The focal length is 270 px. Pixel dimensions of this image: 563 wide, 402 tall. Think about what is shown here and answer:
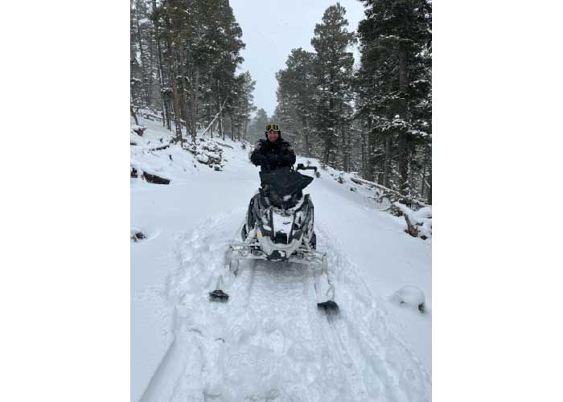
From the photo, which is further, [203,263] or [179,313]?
[203,263]

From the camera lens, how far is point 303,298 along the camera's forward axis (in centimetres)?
317

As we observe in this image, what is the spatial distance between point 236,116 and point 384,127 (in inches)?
1290

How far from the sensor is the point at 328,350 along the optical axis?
236cm

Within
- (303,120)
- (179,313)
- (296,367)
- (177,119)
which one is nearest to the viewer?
(296,367)

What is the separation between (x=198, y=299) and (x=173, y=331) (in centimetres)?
58

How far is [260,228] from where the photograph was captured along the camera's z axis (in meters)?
3.63

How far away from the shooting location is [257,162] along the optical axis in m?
4.84

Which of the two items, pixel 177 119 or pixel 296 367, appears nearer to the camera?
pixel 296 367

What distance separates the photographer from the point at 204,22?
18.3 metres

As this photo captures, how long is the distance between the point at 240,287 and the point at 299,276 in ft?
2.84

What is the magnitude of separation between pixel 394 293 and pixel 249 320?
1766mm

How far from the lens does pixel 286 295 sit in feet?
10.6

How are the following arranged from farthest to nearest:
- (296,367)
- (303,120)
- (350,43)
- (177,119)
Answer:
(303,120) > (350,43) > (177,119) > (296,367)

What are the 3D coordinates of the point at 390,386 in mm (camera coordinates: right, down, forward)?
(828, 1409, 2062)

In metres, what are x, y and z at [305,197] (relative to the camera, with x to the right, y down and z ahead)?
(0.36, -0.05, 4.07)

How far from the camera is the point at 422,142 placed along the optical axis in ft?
28.0

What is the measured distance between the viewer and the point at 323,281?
11.9 feet

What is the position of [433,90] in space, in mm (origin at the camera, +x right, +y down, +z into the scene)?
(1172, -855, 2098)

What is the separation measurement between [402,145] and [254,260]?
720cm

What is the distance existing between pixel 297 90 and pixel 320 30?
6.74 meters

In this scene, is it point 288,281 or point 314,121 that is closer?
point 288,281

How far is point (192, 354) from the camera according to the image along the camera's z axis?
2.15 m
